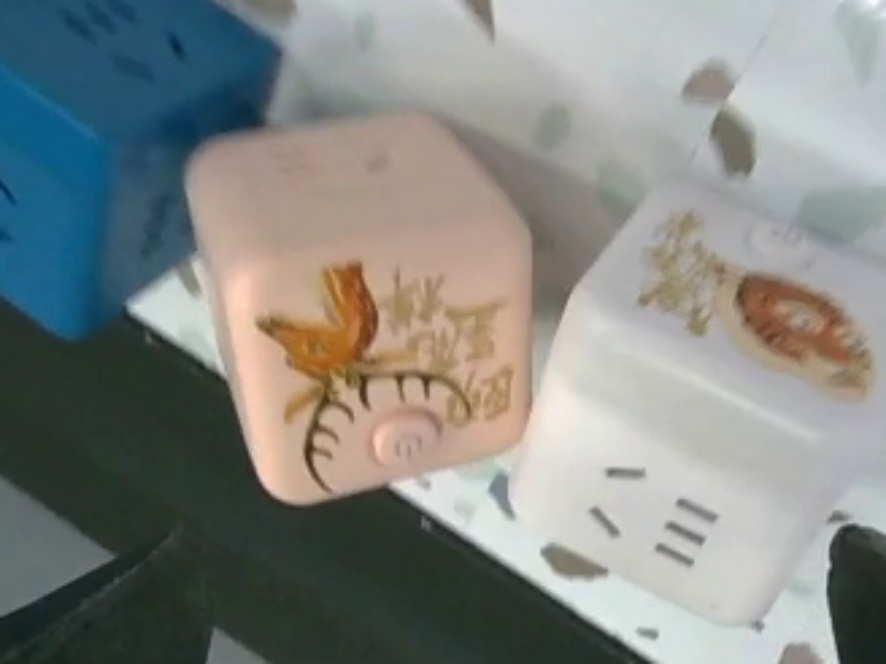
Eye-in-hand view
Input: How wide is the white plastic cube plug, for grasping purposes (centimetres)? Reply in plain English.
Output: To fit around the white plastic cube plug, the fingers should spread 5.5 cm.
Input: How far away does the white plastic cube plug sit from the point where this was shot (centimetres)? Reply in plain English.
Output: The camera is separated from the white plastic cube plug by 17.4 cm.
